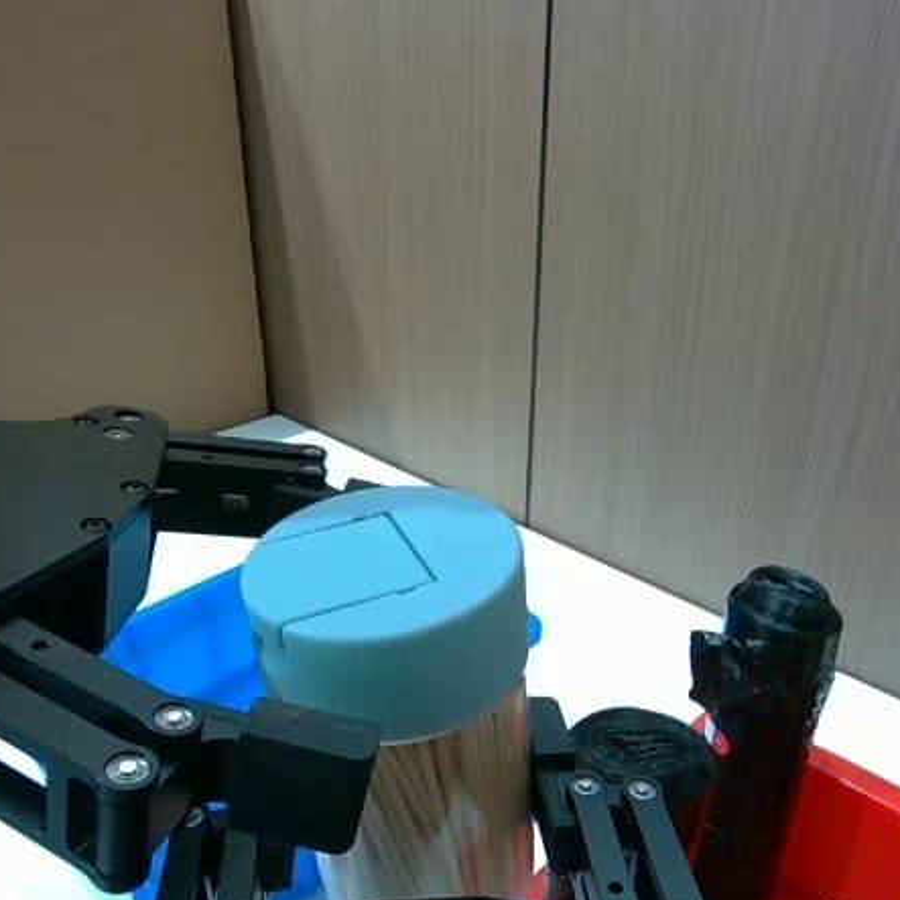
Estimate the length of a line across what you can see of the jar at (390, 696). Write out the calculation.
Physical span ≈ 3.9 cm
Endpoints: (291, 702), (522, 689)
Span in the image = √((522 − 291)² + (702 − 689)²) = 231 px
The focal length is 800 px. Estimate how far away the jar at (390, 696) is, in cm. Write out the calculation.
Depth = focal length × physical span / span in the image = 800 × 3.9 / 231 = 13.5 cm
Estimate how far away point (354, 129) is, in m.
0.692
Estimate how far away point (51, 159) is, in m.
0.701
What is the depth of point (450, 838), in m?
0.136
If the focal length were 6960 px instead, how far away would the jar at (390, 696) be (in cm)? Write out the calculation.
Depth = focal length × physical span / span in the image = 6960 × 3.9 / 231 = 117.5 cm
